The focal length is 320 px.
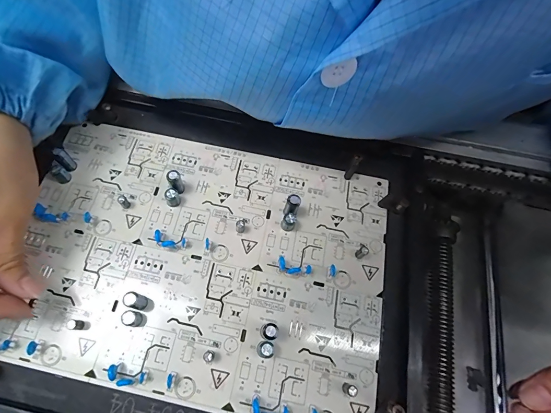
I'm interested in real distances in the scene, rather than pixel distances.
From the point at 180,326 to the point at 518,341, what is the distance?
0.34m

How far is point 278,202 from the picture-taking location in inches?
9.95

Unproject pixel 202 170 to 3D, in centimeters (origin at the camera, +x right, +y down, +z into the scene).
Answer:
(-6.1, -2.9, 25.7)

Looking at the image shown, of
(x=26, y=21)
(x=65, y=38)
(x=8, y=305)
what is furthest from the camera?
(x=65, y=38)

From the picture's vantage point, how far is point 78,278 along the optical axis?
21.0 cm

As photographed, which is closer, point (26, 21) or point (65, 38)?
point (26, 21)

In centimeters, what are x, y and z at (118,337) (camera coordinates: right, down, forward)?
(-10.5, 8.8, 19.8)

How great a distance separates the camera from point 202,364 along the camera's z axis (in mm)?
198

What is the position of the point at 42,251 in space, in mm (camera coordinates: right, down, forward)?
(-170, 33, 214)

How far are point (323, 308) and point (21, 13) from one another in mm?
275

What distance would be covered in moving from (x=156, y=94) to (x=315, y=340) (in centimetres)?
21.0

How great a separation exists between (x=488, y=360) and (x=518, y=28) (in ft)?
0.90

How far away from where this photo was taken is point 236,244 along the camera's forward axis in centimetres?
23.4

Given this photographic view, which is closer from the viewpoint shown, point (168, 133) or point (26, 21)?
point (26, 21)

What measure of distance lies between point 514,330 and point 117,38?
1.470 ft

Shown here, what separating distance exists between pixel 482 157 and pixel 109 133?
320 millimetres

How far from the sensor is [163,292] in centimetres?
21.3

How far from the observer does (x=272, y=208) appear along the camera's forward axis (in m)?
0.25

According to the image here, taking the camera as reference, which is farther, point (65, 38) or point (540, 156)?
point (540, 156)

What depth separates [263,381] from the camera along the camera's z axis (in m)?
0.20

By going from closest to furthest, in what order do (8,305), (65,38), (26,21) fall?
1. (8,305)
2. (26,21)
3. (65,38)

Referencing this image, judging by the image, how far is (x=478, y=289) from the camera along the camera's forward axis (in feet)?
1.11

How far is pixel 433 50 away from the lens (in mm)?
174
